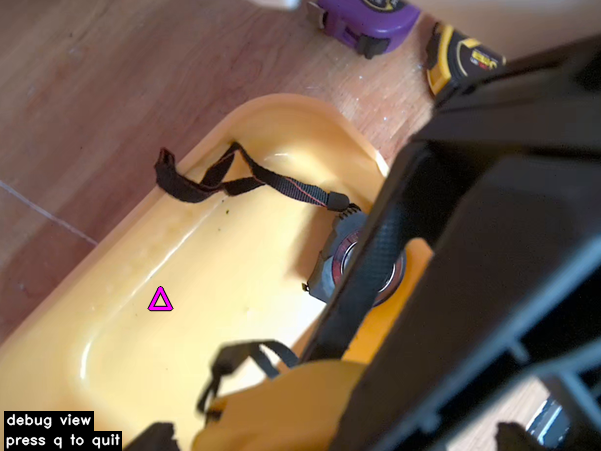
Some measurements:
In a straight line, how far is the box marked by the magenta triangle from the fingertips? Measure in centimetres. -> 18.0 centimetres
